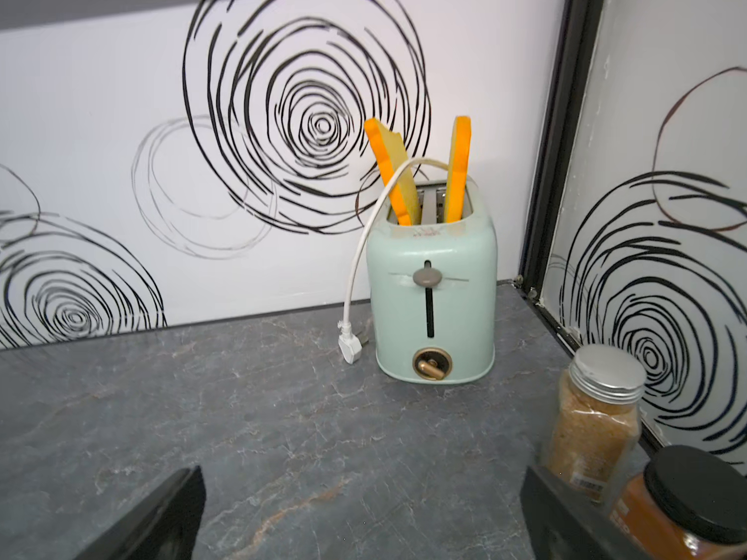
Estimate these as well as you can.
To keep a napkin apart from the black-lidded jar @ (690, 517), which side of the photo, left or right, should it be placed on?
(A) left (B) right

(A)

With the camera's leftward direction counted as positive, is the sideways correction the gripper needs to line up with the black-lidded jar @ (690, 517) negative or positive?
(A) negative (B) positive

(A)

